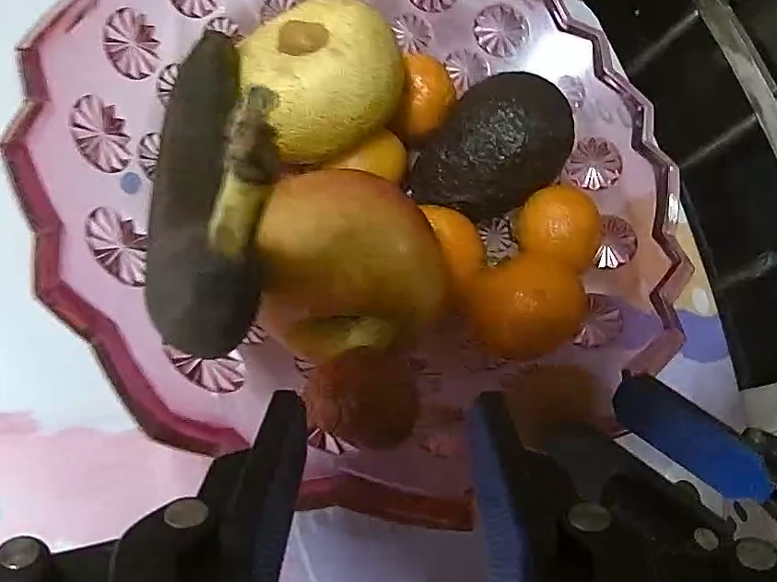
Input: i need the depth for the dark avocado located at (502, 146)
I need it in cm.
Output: 22.7 cm from the camera.
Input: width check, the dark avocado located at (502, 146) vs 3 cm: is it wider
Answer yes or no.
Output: Yes.
